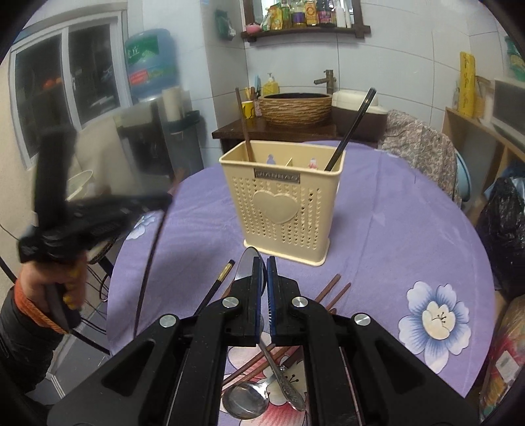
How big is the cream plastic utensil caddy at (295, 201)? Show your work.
Real size ≈ 13.0 cm
Endpoints: (229, 190), (333, 208)
Size in pixels = √((333 − 229)² + (208 − 190)²) = 106 px
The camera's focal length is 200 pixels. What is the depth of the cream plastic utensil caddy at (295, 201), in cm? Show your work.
Depth = focal length × real size / size in pixels = 200 × 13.0 / 106 = 24.5 cm
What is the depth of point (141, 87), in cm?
74.6
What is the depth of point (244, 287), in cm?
9.0
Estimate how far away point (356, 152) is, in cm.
54.4
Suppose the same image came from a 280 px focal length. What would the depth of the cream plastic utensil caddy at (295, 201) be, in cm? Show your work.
Depth = focal length × real size / size in pixels = 280 × 13.0 / 106 = 34.3 cm
